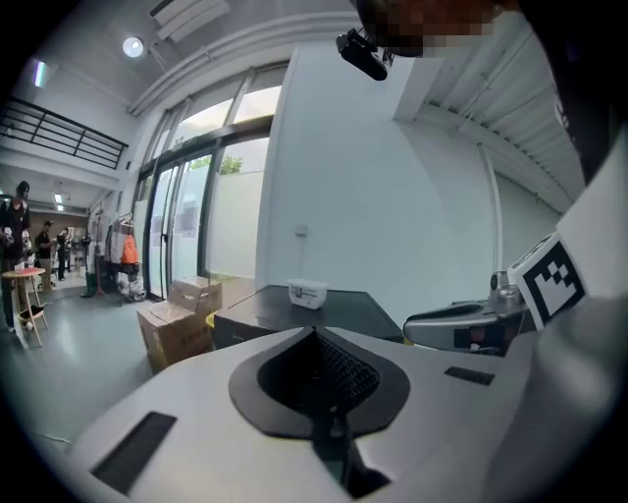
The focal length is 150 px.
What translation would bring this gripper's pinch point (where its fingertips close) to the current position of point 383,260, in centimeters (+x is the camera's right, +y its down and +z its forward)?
(53.8, 0.3, 97.7)

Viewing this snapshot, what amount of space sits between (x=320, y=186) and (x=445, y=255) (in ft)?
3.982

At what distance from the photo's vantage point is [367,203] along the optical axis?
110.0 centimetres

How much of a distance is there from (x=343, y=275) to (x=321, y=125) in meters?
1.399

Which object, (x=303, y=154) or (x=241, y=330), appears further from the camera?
(x=303, y=154)

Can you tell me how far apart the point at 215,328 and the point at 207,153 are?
251.7 centimetres

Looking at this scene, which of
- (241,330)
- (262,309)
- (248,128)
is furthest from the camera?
(248,128)

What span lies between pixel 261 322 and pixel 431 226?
1.354 metres

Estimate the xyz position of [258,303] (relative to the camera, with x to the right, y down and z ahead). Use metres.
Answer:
(-0.229, 0.210, 0.589)

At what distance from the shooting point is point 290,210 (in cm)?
119.0

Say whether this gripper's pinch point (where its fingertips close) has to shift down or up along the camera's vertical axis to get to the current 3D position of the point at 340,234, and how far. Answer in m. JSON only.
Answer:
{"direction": "up", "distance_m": 0.203}

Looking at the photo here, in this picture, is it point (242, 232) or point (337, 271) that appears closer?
point (337, 271)

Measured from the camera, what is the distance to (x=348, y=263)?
1.127 metres

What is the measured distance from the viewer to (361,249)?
1112mm

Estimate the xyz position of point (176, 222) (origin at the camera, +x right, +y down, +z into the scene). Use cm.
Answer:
(-211.9, -48.2, 179.3)

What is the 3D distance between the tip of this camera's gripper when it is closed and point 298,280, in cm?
52.1

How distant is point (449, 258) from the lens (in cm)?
99.5

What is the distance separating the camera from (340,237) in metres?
1.134

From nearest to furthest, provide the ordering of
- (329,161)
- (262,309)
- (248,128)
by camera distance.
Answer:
(262,309) < (329,161) < (248,128)

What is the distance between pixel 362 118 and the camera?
1.087 meters

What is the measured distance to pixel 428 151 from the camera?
1.004m

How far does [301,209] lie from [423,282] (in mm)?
1165

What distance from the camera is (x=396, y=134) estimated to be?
1044 millimetres

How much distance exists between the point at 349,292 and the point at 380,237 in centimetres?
53.2

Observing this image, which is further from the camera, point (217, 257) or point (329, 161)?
point (217, 257)

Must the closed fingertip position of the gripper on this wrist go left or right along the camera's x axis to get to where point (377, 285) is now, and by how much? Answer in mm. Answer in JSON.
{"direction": "right", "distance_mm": 497}

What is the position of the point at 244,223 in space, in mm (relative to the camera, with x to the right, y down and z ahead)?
(-784, -347, 1604)
